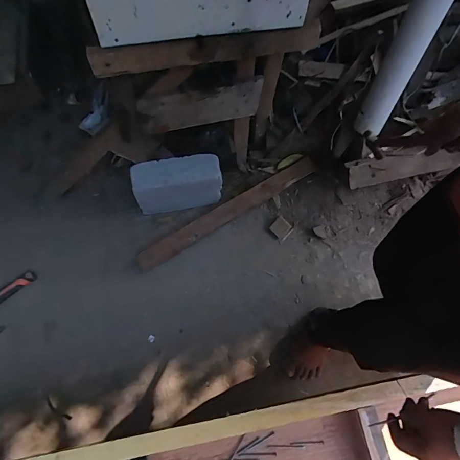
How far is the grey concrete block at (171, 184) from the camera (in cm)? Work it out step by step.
Edges: (132, 190), (222, 176)
Physical span ≈ 30.9 cm
Apparent span = √((222 - 132)² + (190 - 176)²) = 91 px
Focal length ≈ 350 px
Depth = focal length × physical span / apparent span = 350 × 30.9 / 91 = 118.8 cm
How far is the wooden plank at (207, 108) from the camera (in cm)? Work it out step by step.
Edges: (137, 110), (262, 87)
Physical span ≈ 35.2 cm
Apparent span = √((262 - 137)² + (110 - 87)²) = 127 px
Depth = focal length × physical span / apparent span = 350 × 35.2 / 127 = 97.0 cm
